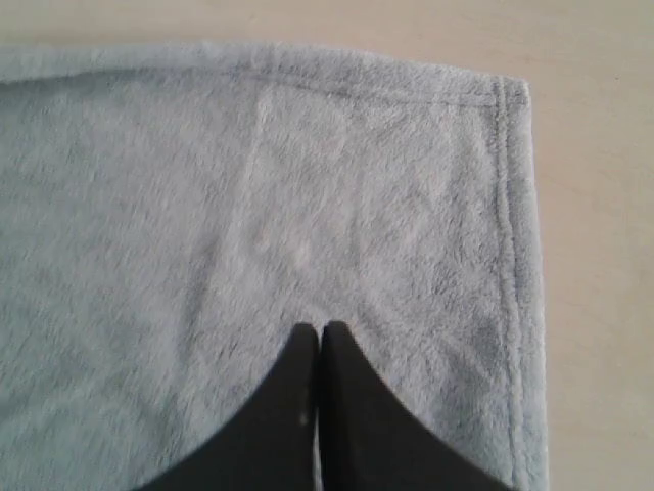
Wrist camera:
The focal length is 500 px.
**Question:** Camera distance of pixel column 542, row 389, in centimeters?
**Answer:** 24.2cm

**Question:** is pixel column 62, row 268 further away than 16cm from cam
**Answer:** yes

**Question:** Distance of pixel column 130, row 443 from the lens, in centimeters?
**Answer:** 21.5cm

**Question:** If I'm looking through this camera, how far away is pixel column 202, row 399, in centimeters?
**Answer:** 22.4cm

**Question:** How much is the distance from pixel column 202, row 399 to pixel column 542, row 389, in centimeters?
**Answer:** 15.9cm

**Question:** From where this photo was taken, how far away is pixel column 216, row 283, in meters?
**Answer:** 0.243m

